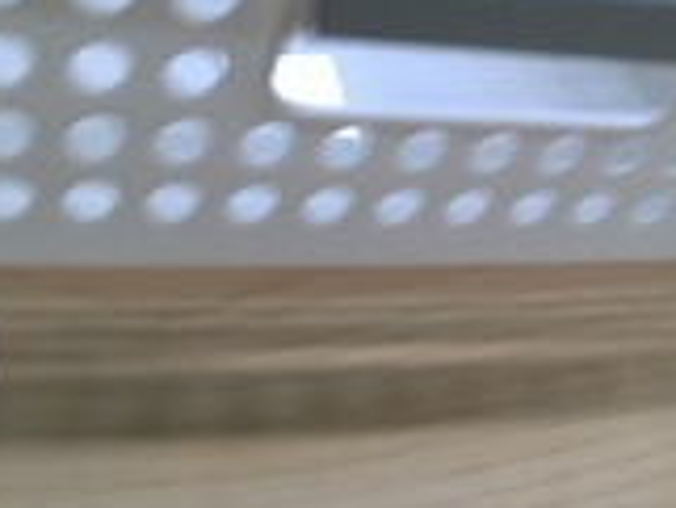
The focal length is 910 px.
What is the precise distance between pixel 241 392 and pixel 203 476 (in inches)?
0.74

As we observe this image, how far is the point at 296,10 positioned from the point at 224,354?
7.2cm

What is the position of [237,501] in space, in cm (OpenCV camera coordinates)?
(-1.7, 4.2, 16.0)

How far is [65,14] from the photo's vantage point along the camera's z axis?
0.137 metres

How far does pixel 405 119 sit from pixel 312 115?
0.058 feet

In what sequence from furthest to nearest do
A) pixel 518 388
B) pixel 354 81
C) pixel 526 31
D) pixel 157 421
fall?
pixel 354 81
pixel 518 388
pixel 157 421
pixel 526 31

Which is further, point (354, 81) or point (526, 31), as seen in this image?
point (354, 81)

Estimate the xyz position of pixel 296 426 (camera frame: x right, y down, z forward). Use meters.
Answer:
(-0.008, 0.032, 0.172)

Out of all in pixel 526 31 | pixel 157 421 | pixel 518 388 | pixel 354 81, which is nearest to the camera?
pixel 526 31

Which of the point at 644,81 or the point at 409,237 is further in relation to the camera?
the point at 644,81

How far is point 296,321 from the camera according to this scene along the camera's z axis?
18.9 centimetres

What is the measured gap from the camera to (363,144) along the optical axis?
0.564 ft

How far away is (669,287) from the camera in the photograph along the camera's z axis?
0.726ft

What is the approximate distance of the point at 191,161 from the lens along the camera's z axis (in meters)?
0.167

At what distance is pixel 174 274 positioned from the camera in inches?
7.50

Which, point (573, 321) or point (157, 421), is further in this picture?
point (573, 321)

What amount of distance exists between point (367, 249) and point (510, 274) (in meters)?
0.037

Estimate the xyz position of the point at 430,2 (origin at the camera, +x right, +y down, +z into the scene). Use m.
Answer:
(0.014, -0.038, 0.135)

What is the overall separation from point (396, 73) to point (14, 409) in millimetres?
142

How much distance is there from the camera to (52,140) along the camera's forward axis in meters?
0.157

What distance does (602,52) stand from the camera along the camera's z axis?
14.9 cm

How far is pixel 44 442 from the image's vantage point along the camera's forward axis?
6.25 inches
